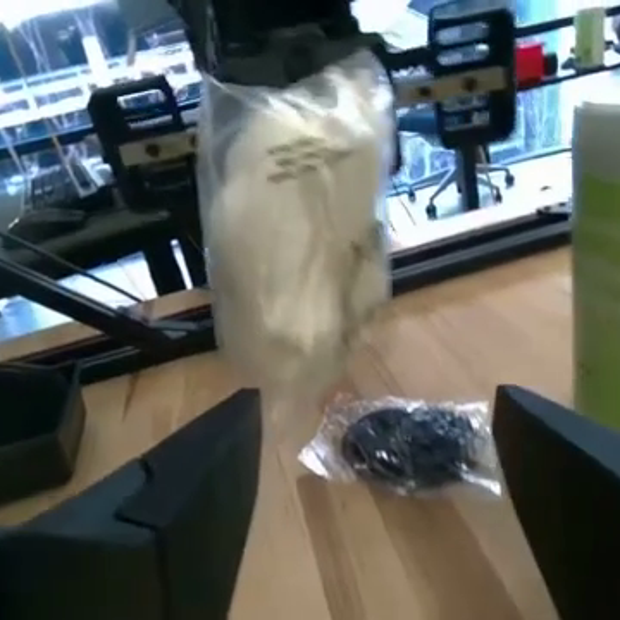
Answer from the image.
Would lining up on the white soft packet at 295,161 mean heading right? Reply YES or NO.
NO
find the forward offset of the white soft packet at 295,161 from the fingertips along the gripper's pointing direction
About 1.8 inches, forward only.
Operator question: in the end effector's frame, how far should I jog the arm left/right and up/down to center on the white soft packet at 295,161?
It's 0.8 inches left and 1.6 inches up.
